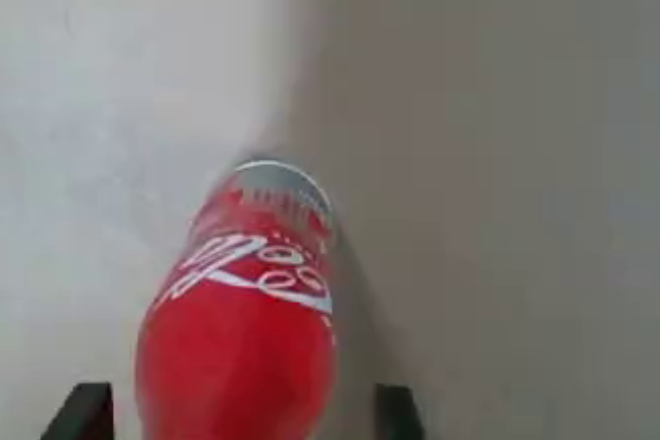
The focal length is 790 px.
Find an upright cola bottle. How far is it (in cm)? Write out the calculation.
Position in the image: (239, 315)
Edges: (137, 390), (319, 417)
Size in pixels = sqrt((319 - 137)**2 + (417 - 390)**2) = 184 px
True size ~ 4.2 cm
Depth = focal length * true size / size in pixels = 790 * 4.2 / 184 = 18.0 cm
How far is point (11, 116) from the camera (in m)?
0.30
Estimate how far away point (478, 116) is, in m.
0.29
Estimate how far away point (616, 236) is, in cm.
30.1
